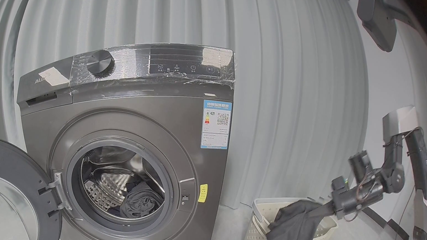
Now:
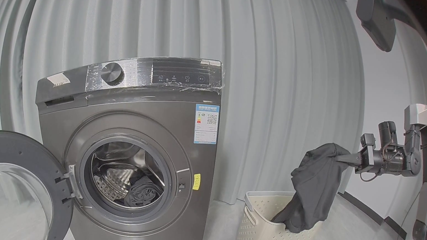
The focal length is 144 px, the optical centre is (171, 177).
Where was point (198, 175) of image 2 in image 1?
[204, 186]
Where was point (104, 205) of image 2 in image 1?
[96, 217]
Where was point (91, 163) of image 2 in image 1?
[81, 169]
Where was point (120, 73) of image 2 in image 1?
[110, 62]
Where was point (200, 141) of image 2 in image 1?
[208, 145]
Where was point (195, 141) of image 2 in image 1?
[202, 145]
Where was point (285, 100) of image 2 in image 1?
[292, 100]
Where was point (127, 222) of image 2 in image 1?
[123, 236]
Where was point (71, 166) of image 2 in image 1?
[57, 174]
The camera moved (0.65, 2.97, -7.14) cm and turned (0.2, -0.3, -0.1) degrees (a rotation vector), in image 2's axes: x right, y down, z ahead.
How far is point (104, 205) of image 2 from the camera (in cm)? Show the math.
Same point in image 1: (96, 217)
Lens distortion: too large to triangulate
Depth by eye ~ 53.0 cm
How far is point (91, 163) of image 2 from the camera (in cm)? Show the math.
Same point in image 1: (81, 169)
Lens distortion: too large to triangulate
Depth by eye ~ 50.3 cm
